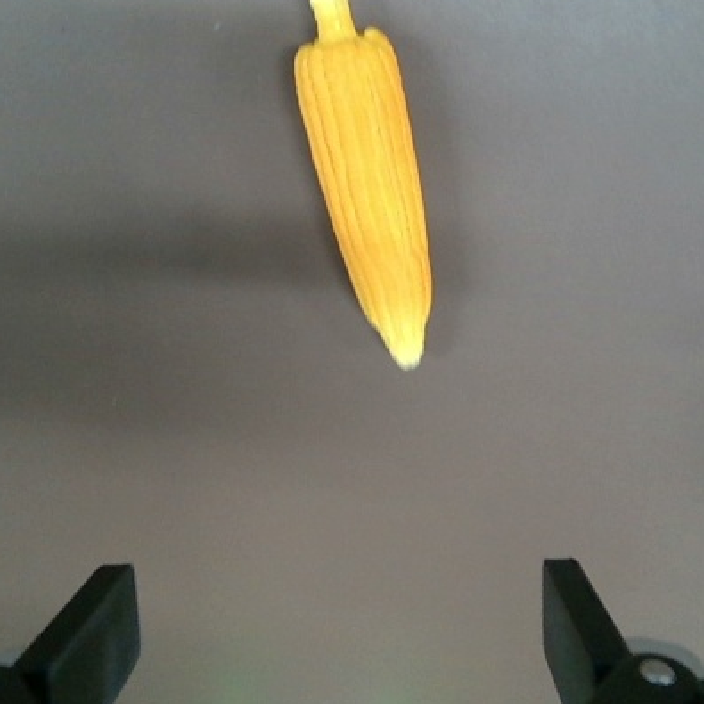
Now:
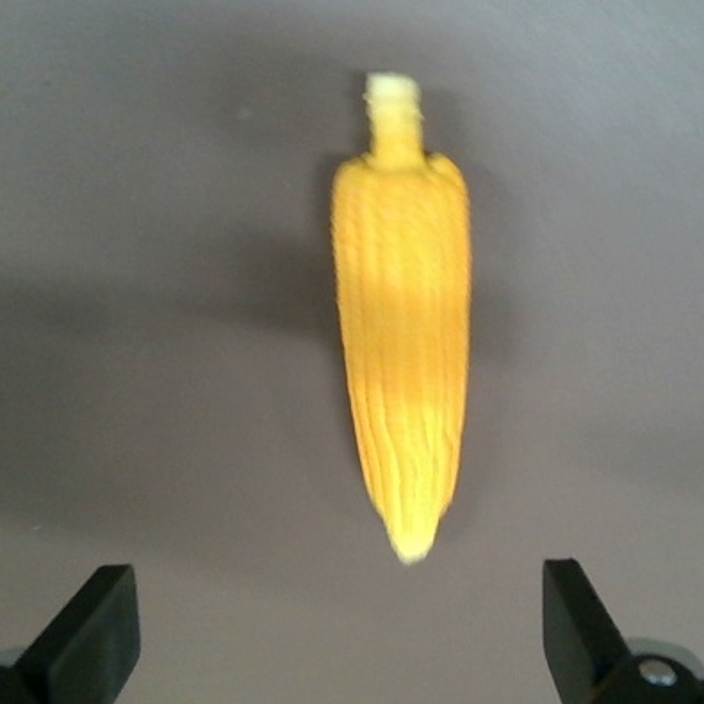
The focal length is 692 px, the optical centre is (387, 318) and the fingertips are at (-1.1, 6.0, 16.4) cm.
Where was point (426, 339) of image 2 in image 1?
[382, 172]
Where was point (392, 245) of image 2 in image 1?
[342, 99]
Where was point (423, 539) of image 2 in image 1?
[414, 346]
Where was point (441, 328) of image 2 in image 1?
[392, 162]
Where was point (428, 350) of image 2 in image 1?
[386, 180]
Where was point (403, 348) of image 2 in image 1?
[366, 182]
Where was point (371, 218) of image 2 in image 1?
[322, 81]
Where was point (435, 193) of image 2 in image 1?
[368, 53]
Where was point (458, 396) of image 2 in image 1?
[418, 217]
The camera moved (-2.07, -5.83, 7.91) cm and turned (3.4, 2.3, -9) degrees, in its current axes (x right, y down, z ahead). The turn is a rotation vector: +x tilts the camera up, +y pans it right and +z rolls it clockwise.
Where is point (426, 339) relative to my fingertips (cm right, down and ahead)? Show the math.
Same point in image 1: (382, 172)
Lens distortion: small
Corrected for the turn = (382, 172) rotated by (-3.4, -2.3, 9) degrees = (374, 213)
Parallax in y = 213 - 339 = -126 px
Pixels from centre = 213 - 318 = -105 px
Depth = (focal length * move down - pixels from centre * move ahead) / parallax = (692 * (-5.83) - (-105) * 7.91) / (-126) = (-4034.36 - (-830.55)) / (-126) = -3203.81 / (-126) = 25.4 cm
Right of the camera = (x - centre x) * depth / focal length = (426 - 387) * 25.4 / 692 = 1.4 cm
Down from the camera = (y - centre y) * depth / focal length = (339 - 318) * 25.4 / 692 = 0.8 cm
From the fingertips = (right, down, depth) - fingertips = (1.4, 0.8, 25.4) - (-1.1, 6.0, 16.4) = (2.5, -5.2, 9.0) cm
Between the fingers? no
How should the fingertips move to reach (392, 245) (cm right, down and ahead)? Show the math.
Same point in image 1: (342, 99)
Lens distortion: small
Corrected for the turn = (342, 99) rotated by (-3.4, -2.3, 9) degrees = (346, 136)
Parallax in y = 136 - 245 = -109 px
Pixels from centre = 136 - 318 = -182 px
Depth = (focal length * move down - pixels from centre * move ahead) / parallax = (692 * (-5.83) - (-182) * 7.91) / (-109) = (-4034.36 - (-1439.62)) / (-109) = -2594.74 / (-109) = 23.8 cm
Right of the camera = (x - centre x) * depth / focal length = (392 - 387) * 23.8 / 692 = 0.2 cm
Down from the camera = (y - centre y) * depth / focal length = (245 - 318) * 23.8 / 692 = -2.5 cm
From the fingertips = (right, down, depth) - fingertips = (0.2, -2.5, 23.8) - (-1.1, 6.0, 16.4) = (1.3, -8.5, 7.4) cm
Between the fingers? no
